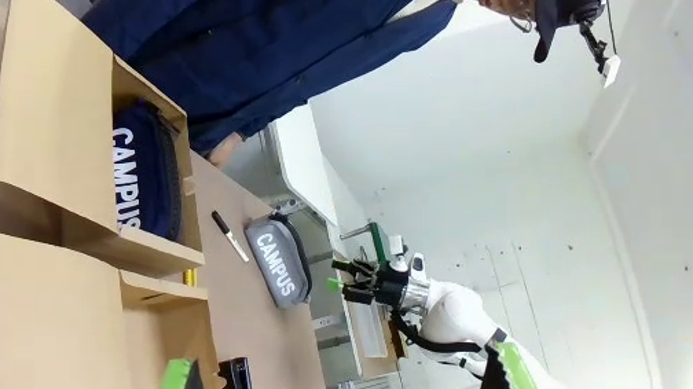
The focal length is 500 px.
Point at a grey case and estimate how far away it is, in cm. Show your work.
Position in the image: (275, 245)
Endpoints: (261, 270), (302, 251)
Size in the image = √((302 - 261)² + (270 - 251)²) = 45 px
Physical size ≈ 10.2 cm
Depth = focal length × physical size / size in the image = 500 × 10.2 / 45 = 113.3 cm
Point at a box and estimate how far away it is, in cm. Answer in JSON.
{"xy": [65, 83], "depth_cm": 43.8}
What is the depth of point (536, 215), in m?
3.611
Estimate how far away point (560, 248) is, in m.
3.491
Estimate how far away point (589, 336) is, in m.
3.235
